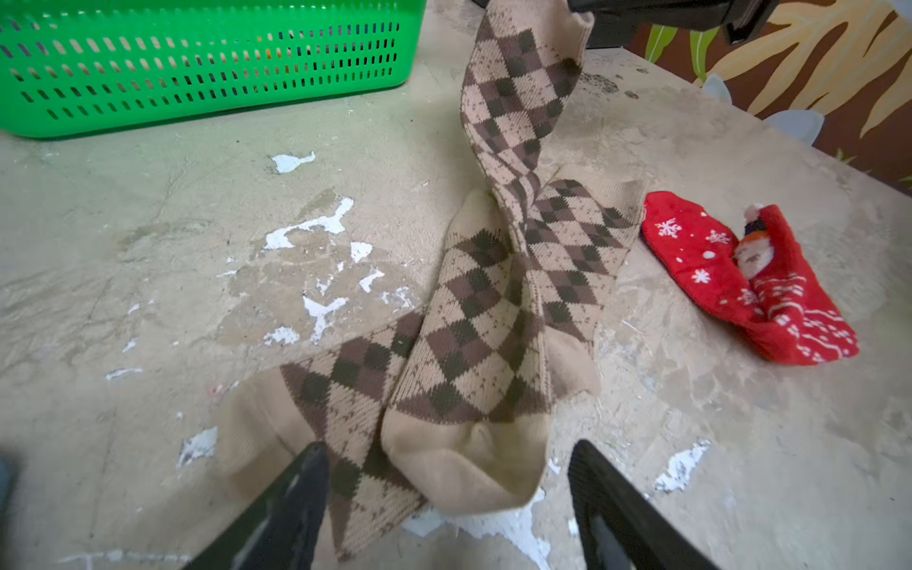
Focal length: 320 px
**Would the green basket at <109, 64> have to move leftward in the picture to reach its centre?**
no

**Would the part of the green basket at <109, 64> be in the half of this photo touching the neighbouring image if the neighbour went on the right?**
no

